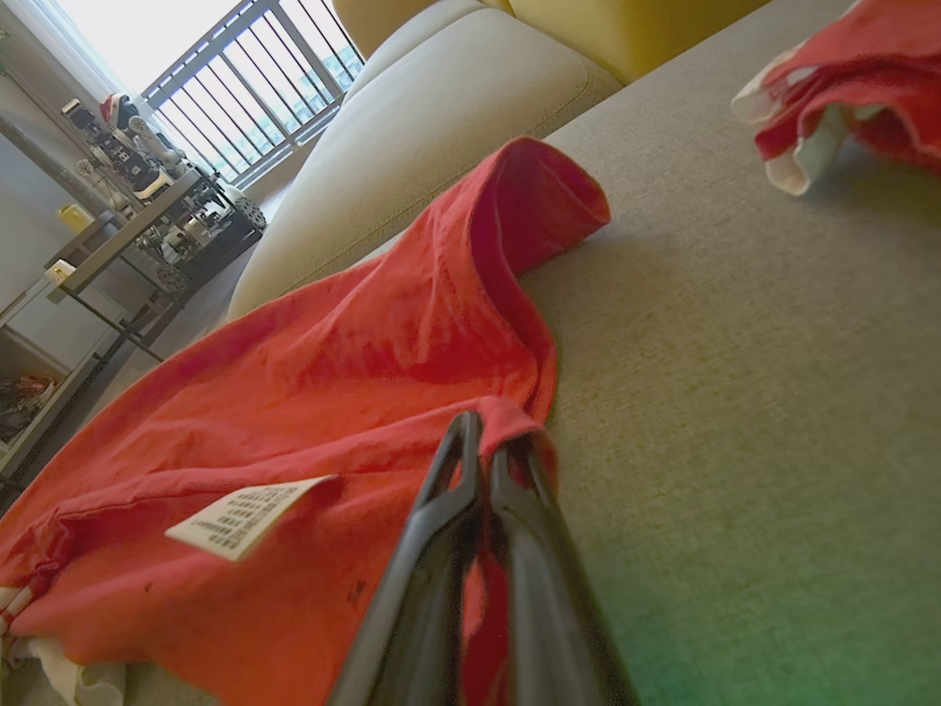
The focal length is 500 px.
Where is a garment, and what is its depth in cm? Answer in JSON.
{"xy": [323, 389], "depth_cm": 20.4}
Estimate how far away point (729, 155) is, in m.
0.181
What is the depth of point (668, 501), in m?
0.113
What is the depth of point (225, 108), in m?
3.459
